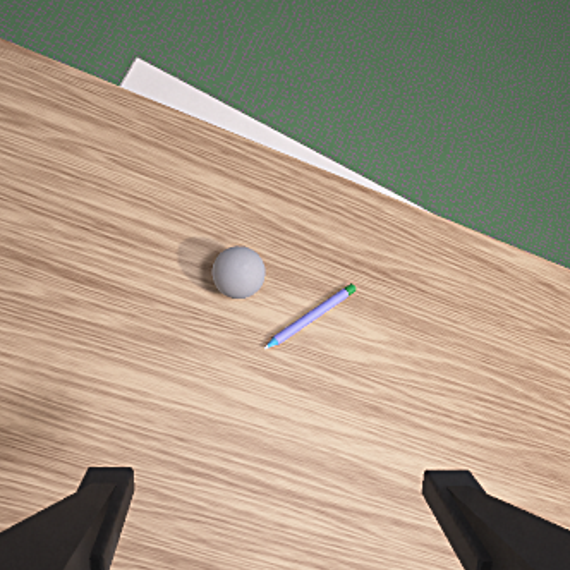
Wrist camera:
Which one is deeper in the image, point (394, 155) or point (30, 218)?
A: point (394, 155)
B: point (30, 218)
A
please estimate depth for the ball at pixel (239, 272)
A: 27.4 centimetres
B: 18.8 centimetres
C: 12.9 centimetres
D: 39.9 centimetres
D
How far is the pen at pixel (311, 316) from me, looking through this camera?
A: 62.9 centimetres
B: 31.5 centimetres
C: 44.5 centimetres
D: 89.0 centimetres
C
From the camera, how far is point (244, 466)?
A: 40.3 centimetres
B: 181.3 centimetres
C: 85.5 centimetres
A
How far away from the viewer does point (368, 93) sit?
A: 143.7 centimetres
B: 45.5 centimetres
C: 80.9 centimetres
A
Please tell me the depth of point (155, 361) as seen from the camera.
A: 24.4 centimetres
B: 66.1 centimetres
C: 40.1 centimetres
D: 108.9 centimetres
C
